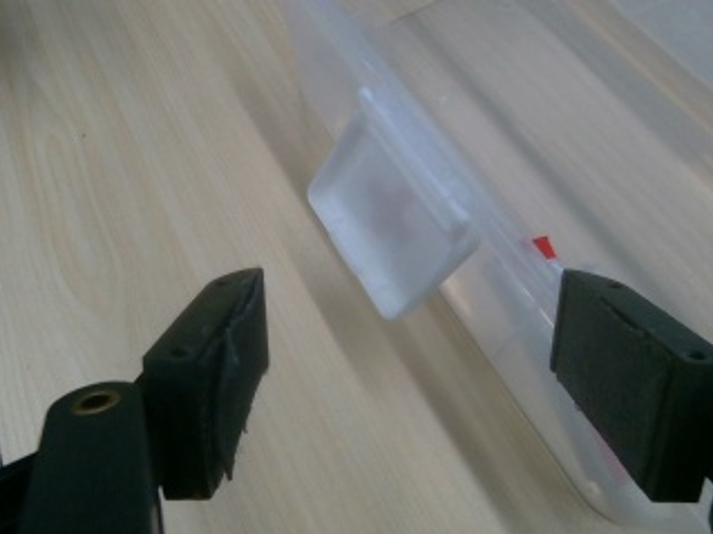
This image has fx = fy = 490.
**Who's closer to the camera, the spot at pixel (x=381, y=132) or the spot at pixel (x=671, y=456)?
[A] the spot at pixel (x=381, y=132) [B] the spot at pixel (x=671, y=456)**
[B] the spot at pixel (x=671, y=456)

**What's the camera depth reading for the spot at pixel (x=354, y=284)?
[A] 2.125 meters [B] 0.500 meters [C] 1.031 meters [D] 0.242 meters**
[D] 0.242 meters

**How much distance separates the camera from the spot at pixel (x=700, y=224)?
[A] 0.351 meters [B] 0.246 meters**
[B] 0.246 meters

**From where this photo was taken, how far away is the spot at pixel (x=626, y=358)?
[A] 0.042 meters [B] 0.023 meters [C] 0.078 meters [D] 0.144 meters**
[C] 0.078 meters

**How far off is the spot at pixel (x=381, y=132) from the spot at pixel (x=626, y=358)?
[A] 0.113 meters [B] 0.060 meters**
[A] 0.113 meters

